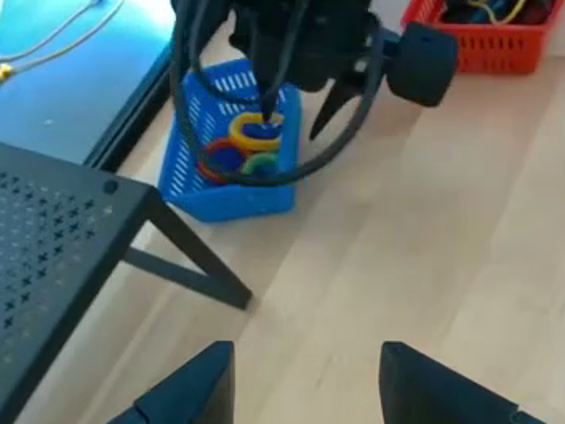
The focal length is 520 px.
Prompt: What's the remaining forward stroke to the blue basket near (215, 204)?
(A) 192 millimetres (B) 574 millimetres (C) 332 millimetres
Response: (C)

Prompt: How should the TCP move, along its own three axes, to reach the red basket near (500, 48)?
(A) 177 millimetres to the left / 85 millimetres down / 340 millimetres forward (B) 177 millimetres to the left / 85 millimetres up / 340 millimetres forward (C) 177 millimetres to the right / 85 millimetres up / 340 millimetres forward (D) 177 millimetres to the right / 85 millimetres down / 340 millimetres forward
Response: (C)

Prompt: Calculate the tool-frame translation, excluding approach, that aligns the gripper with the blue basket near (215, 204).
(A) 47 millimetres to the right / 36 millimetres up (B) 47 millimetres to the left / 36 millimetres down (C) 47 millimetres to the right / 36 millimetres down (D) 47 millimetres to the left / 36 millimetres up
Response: (B)

